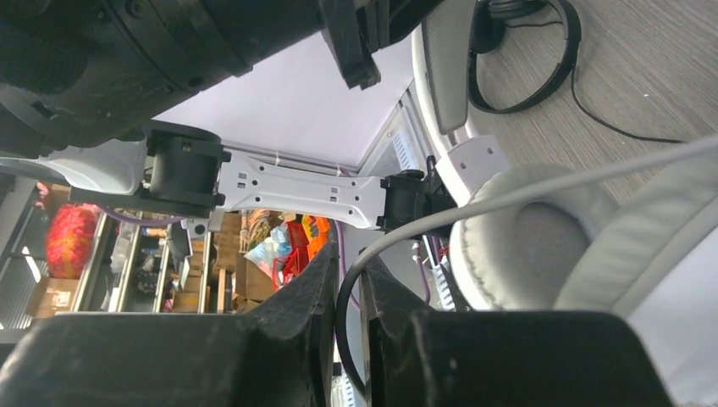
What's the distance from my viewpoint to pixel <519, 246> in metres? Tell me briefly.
Its depth is about 0.195m.

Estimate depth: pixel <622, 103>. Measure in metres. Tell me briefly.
The camera is 0.357m from pixel <622, 103>.

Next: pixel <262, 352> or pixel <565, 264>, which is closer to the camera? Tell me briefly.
Pixel <262, 352> is closest.

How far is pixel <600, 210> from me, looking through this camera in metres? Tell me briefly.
It's about 0.199m away.

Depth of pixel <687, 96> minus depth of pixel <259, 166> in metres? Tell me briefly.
Roughly -0.108m.

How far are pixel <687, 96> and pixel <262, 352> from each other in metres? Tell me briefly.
Around 0.414m.

